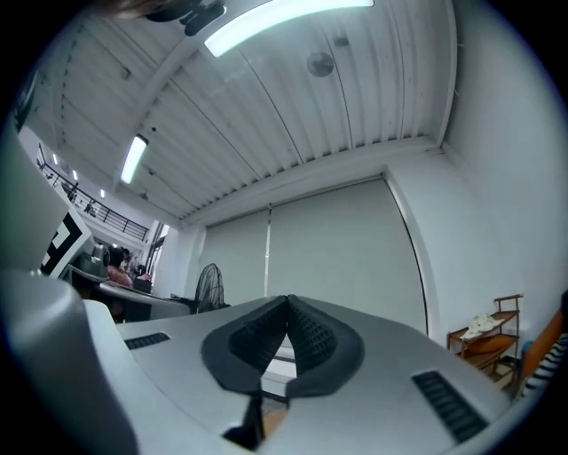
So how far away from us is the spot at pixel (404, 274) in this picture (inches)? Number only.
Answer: 45.1
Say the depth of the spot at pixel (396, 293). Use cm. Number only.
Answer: 110.9
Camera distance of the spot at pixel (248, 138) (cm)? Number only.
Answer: 162.3
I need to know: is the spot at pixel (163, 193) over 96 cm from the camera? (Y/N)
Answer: Y
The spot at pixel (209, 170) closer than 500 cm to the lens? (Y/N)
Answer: Y
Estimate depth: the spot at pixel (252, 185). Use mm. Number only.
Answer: 2388
